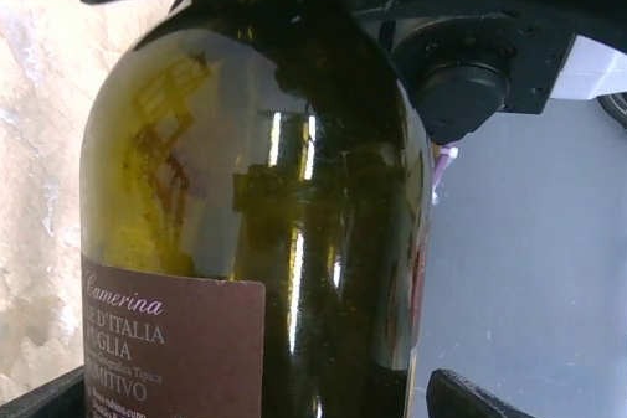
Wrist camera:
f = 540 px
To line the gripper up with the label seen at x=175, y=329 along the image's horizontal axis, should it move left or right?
left

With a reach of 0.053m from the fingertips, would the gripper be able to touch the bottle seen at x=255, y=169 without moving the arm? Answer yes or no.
no

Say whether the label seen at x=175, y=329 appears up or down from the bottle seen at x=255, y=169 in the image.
down

